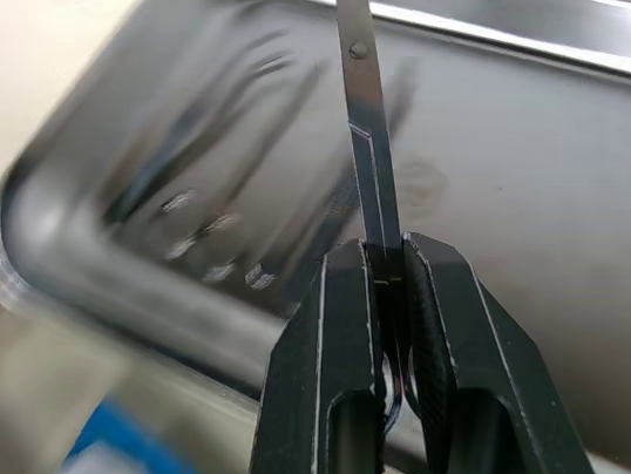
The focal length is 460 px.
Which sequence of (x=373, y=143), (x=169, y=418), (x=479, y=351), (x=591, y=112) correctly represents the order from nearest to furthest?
(x=479, y=351), (x=373, y=143), (x=169, y=418), (x=591, y=112)

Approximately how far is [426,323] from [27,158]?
0.20 meters

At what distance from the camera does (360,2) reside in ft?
0.38

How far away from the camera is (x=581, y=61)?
19.3 cm

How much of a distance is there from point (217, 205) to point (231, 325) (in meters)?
0.05

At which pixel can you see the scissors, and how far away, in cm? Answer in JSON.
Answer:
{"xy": [366, 107], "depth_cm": 10.5}

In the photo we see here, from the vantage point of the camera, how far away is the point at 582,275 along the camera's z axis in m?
0.16

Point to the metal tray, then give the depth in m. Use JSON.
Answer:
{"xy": [524, 14], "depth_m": 0.195}

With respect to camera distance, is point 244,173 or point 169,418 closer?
point 169,418

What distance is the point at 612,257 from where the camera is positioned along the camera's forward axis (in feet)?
0.54

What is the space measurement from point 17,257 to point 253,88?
123mm

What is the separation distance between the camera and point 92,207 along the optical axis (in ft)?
0.65

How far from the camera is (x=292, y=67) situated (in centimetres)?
22.3

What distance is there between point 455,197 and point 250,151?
0.09 metres

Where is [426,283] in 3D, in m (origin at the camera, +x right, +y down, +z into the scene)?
(0.018, 0.008, 0.074)

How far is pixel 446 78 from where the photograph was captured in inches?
8.14

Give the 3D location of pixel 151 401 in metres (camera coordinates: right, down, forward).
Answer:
(-0.056, 0.056, 0.160)

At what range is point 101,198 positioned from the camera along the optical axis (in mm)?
199

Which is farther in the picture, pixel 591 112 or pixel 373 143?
pixel 591 112
